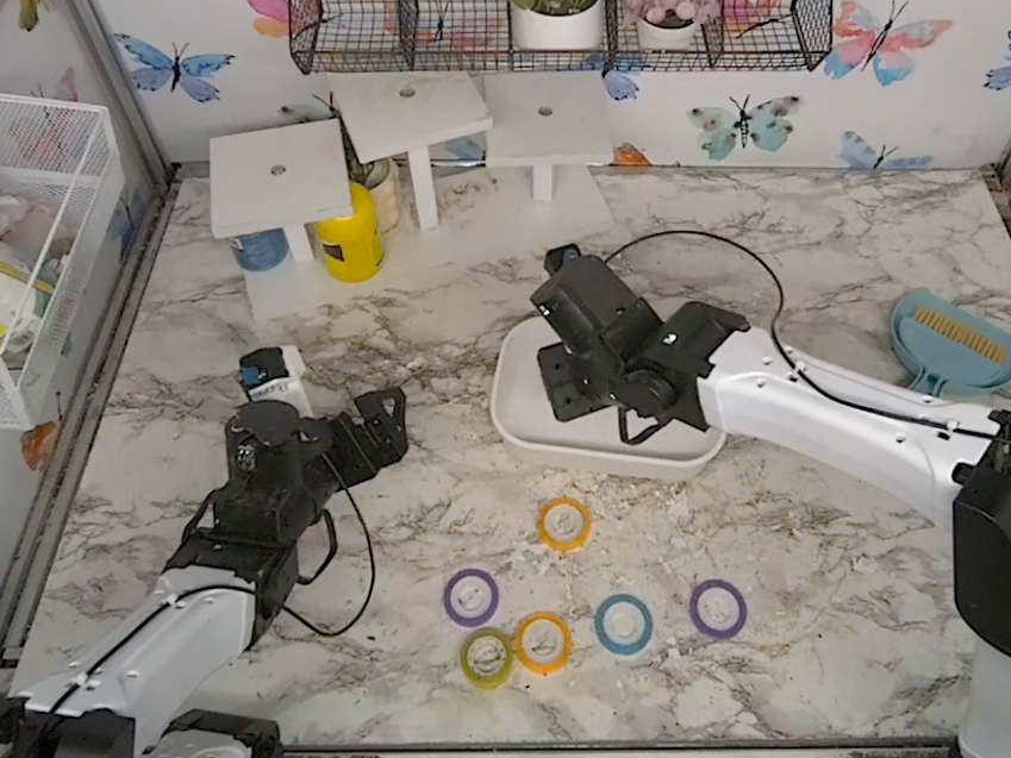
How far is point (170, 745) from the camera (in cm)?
62.5
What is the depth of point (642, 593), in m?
0.876
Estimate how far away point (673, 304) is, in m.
1.096
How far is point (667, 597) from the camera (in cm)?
87.3
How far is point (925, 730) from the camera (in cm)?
79.8
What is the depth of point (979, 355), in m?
1.033
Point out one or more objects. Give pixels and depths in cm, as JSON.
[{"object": "yellow-green tape roll", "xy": [486, 682], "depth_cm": 81.7}, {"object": "blue tape roll", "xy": [623, 624], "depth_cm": 85.7}, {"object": "yellow bottle", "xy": [351, 250], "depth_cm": 104.4}, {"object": "blue cup", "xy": [267, 250], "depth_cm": 107.8}, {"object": "white tiered stand", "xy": [294, 179], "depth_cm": 101.5}, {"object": "glass jar behind bottle", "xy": [391, 176], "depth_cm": 111.1}]
